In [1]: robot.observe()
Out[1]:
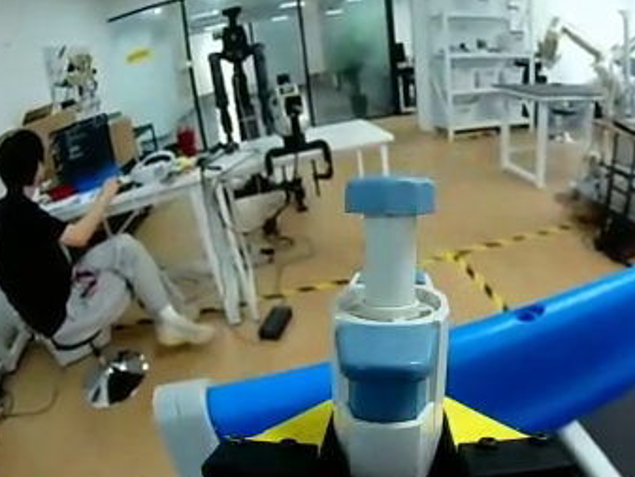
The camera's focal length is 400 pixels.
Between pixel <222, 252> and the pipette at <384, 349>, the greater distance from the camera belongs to pixel <222, 252>.
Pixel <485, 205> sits 8.5 feet from the camera.
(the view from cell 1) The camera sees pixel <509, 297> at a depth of 5.5 feet.
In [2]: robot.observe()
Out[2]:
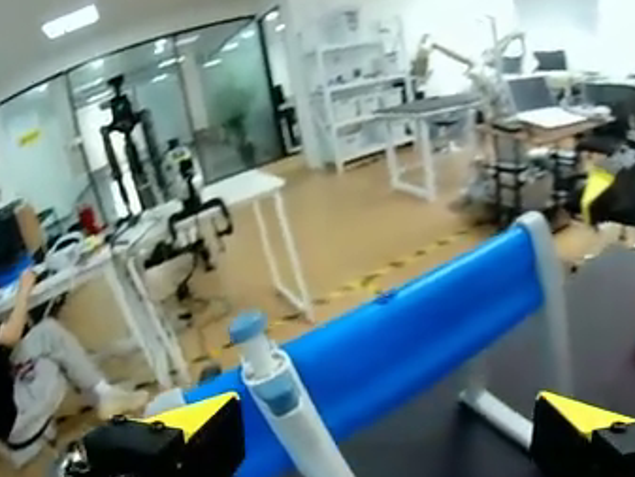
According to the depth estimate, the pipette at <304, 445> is 0.6 feet from the camera.
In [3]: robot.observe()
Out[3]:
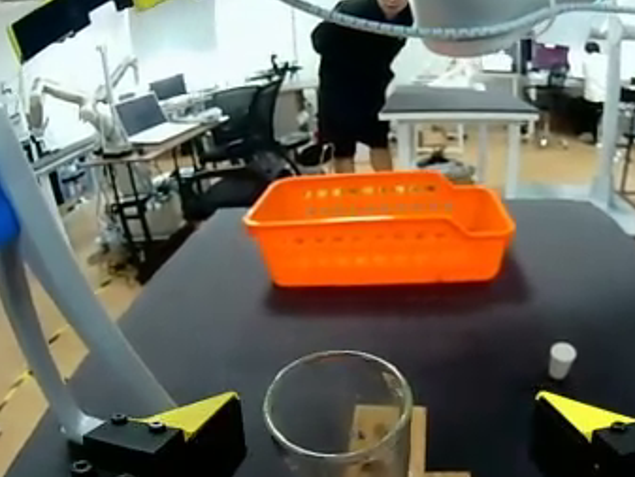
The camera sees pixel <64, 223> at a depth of 11.4 feet.
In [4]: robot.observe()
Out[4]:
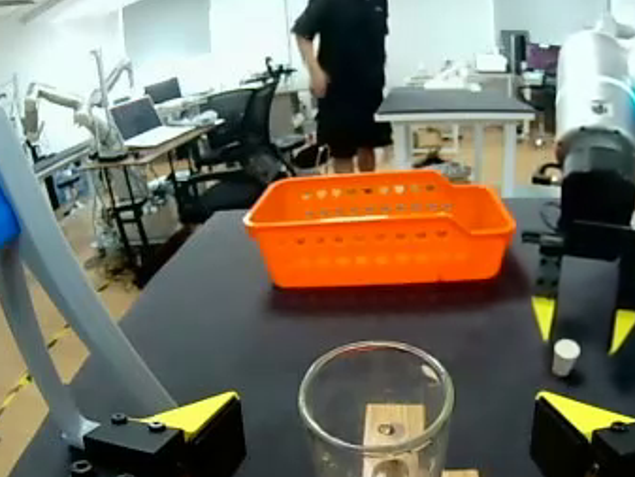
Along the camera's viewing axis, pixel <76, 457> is 0.9 feet out.
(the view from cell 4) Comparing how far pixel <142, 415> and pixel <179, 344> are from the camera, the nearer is pixel <142, 415>.
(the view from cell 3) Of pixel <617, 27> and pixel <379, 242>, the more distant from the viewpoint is pixel <617, 27>.
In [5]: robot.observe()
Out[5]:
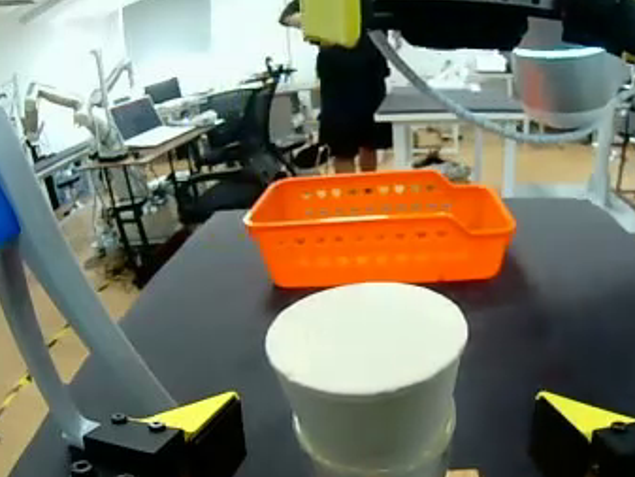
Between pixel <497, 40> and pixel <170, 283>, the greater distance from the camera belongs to pixel <170, 283>.
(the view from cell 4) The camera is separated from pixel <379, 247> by 1.4 feet.
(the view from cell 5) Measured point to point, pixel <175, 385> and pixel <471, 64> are 16.6 feet apart.
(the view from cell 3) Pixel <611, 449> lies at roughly 0.2 feet from the camera.
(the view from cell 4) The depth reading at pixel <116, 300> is 6.7 feet.
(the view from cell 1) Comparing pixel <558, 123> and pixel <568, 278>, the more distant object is pixel <558, 123>.
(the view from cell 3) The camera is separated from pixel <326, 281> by 1.5 feet.
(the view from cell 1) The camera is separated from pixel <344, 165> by 12.8 feet.
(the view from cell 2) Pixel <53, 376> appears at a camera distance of 4.2 feet.
